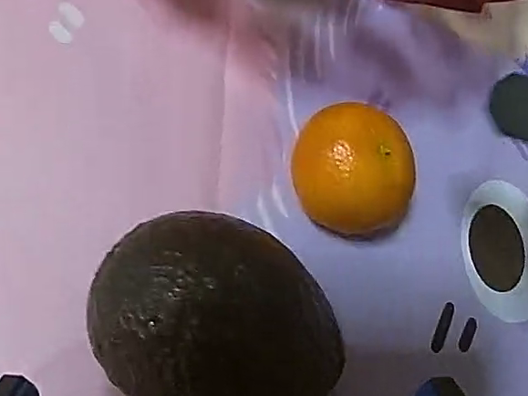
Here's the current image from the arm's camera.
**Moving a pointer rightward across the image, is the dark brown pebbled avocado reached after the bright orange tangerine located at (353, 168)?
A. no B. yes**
A

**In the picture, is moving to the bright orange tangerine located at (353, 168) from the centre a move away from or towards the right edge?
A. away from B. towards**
B

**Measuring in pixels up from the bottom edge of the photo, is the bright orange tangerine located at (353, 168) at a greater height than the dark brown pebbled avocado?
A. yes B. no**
A

